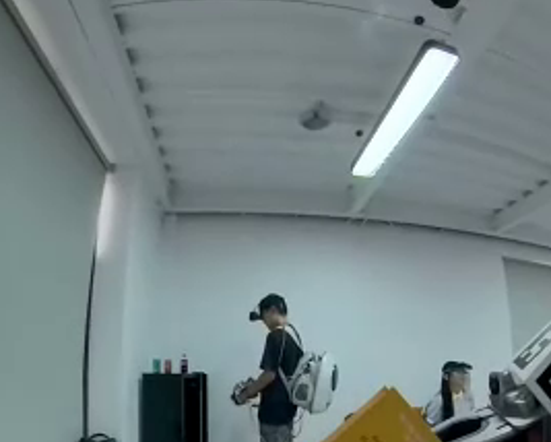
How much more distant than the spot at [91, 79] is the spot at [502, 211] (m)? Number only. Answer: 1.83
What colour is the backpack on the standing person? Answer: Mostly white
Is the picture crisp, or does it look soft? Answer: It looks rather soft, with fine details blurred.
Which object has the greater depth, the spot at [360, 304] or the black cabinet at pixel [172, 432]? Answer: spot at [360, 304]
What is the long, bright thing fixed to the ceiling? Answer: It is a long ceiling light that is switched on.
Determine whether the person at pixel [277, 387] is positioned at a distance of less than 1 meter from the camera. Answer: No
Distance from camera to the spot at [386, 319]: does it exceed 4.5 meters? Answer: No
